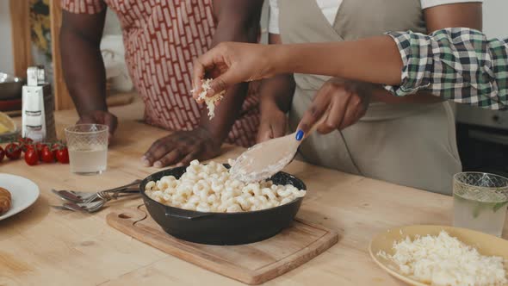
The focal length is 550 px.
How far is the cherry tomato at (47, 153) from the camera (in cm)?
148.5
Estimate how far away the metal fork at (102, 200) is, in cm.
116.4
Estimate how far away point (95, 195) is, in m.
1.21
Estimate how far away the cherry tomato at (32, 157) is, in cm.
147.3
